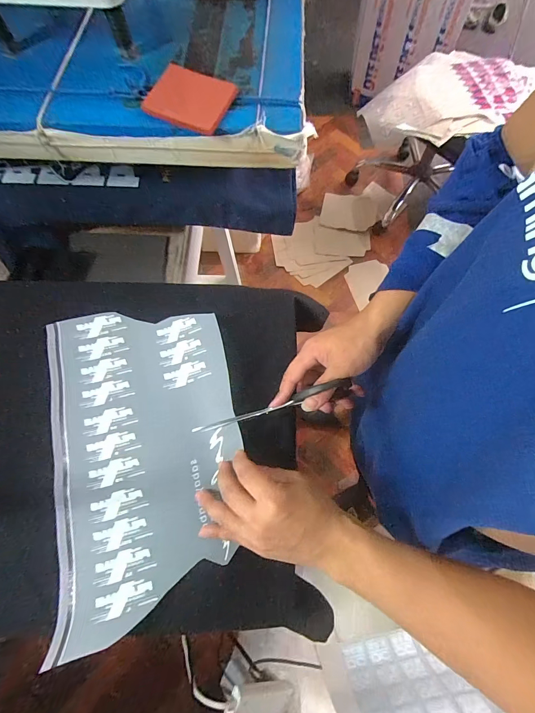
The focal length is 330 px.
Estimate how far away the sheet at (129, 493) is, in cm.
37.7
